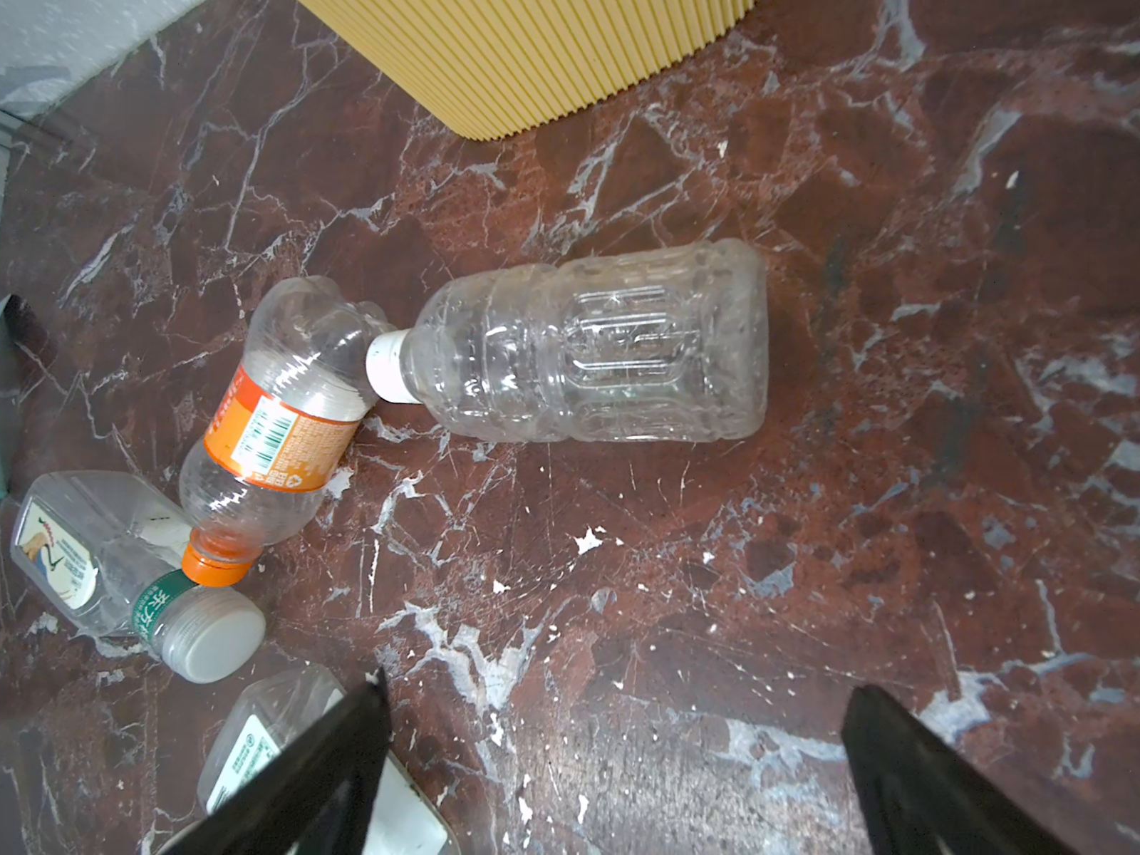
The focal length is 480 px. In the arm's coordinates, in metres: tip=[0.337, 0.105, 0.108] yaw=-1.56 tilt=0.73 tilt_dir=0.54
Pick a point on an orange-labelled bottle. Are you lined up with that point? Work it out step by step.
Orange-labelled bottle: pixel (271, 436)
Going straight down, the gripper lands at: (713, 609)
Offset right in the image ≈ -0.186 m
Offset up in the image ≈ 0.068 m
Image right, in the arm's axes = (cos(yaw), sin(yaw)) = (cos(-1.56), sin(-1.56)) = (0.011, -1.000)
Image up, in the arm's axes = (-sin(yaw), cos(yaw)) = (1.000, 0.011)
Move = offset right × image right + offset up × image up = -0.186 × (0.011, -1.000) + 0.068 × (1.000, 0.011) = (0.066, 0.187) m
Target = tip + move = (0.337, 0.105) + (0.066, 0.187) = (0.403, 0.292) m
Length of the move = √(0.066² + 0.187²) = 0.198 m
Lined up (within 0.02 m)? 0.198 ≥ 0.02, so no
